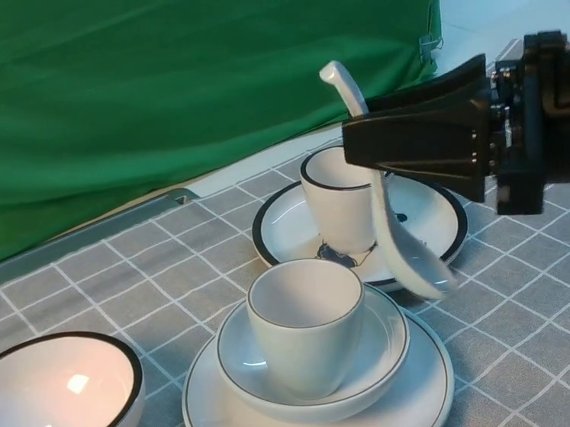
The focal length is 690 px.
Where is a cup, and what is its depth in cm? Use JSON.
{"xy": [304, 300], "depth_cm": 45.5}
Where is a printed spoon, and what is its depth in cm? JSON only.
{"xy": [413, 271], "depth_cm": 35.7}
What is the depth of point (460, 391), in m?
0.480
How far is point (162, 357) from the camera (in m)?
0.514
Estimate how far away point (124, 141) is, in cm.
65.9
